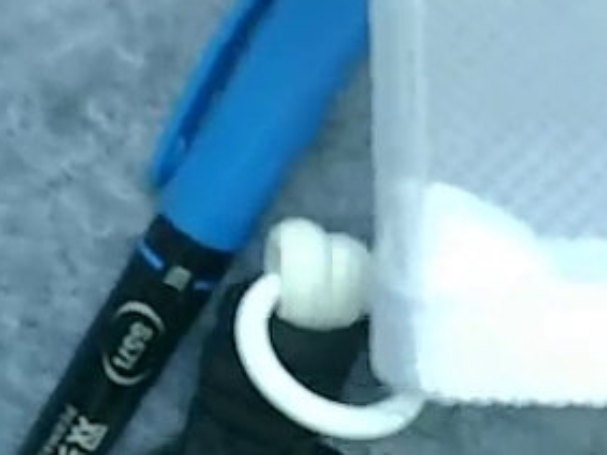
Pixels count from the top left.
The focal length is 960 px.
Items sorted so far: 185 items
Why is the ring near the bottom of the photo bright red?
It isn't red; it's white.
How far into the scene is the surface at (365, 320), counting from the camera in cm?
It's 11.8 cm away.
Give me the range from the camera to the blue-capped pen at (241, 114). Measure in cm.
Approximately 11.0 cm.
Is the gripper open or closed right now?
I can't tell, because no gripper fingers are clearly visible in this photo.
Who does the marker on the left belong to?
The photo can't tell me that.
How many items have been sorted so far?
185 items.
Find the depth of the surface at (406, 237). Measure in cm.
Roughly 11.6 cm from the viewpoint.
